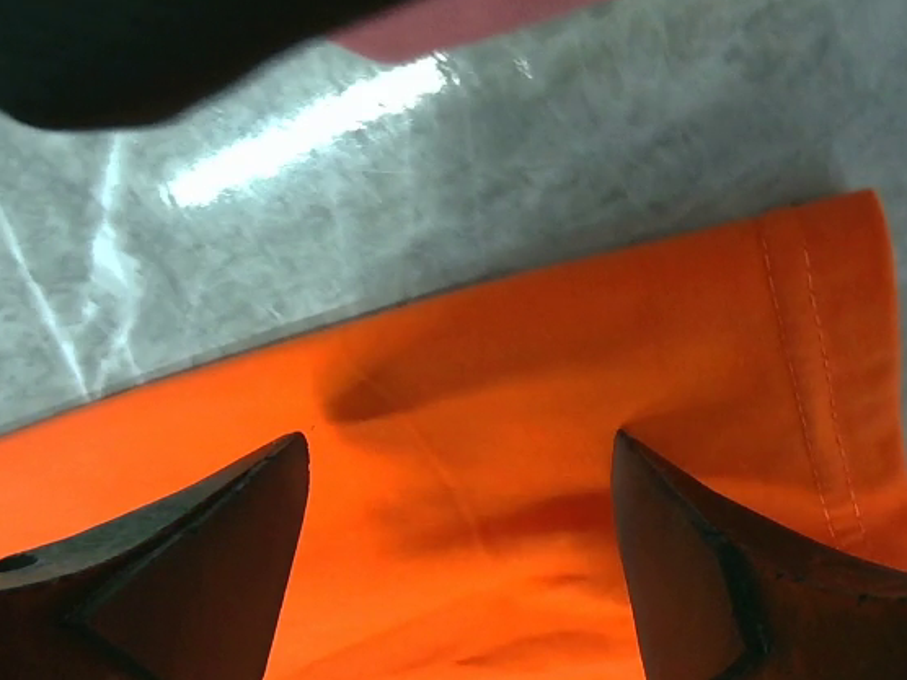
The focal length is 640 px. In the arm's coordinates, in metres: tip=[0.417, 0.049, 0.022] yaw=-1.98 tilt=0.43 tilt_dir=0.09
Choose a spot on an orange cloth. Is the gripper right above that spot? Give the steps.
Orange cloth: pixel (457, 627)
Where the gripper would land: (461, 439)
Offset right in the picture: about -0.001 m
Offset up in the picture: about -0.061 m
Picture right, in the arm's axes = (cos(yaw), sin(yaw)) = (cos(-1.98), sin(-1.98)) = (-0.398, -0.917)
Picture up, in the arm's axes = (-sin(yaw), cos(yaw)) = (0.917, -0.398)
Move = offset right * picture right + offset up * picture up = -0.001 * (-0.398, -0.917) + (-0.061) * (0.917, -0.398) = (-0.056, 0.025) m
Target = tip + move = (0.417, 0.049) + (-0.056, 0.025) = (0.361, 0.074) m
Length of the move = sqrt((-0.056)^2 + 0.025^2) = 0.061 m
Lined up (within 0.02 m)? 0.061 >= 0.02, so no
